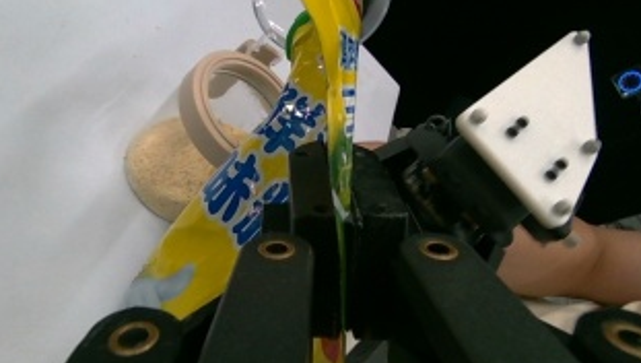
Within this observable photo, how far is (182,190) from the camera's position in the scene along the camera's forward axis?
0.27m

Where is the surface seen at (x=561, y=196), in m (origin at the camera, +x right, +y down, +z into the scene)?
(0.094, 0.006, 0.183)

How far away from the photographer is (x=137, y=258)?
0.27 m

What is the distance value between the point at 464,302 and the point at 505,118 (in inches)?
5.52

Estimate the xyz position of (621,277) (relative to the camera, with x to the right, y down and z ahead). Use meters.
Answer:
(0.267, 0.085, 0.420)

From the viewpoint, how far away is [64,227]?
24.3cm

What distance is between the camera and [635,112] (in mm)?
1259

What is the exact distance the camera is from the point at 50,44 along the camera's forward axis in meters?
0.28

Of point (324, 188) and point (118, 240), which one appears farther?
point (118, 240)

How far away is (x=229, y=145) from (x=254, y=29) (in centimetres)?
25.2

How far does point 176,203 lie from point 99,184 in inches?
1.93

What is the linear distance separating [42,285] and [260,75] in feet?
0.56

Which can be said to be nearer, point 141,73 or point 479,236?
point 479,236

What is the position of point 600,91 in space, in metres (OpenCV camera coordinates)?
(0.753, -0.243, 1.260)

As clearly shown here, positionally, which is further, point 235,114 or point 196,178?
point 235,114

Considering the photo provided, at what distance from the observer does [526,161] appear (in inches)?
7.23

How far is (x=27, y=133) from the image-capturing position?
0.25 meters

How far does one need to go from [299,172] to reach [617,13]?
1.34 m

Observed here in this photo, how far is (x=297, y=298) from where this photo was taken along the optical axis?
63mm

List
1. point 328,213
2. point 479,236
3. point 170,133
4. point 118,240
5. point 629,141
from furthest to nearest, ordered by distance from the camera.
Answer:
1. point 629,141
2. point 170,133
3. point 118,240
4. point 479,236
5. point 328,213

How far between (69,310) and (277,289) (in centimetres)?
21.4

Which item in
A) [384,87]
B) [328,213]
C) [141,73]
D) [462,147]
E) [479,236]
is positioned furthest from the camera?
[384,87]

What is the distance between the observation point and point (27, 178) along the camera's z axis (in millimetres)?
239
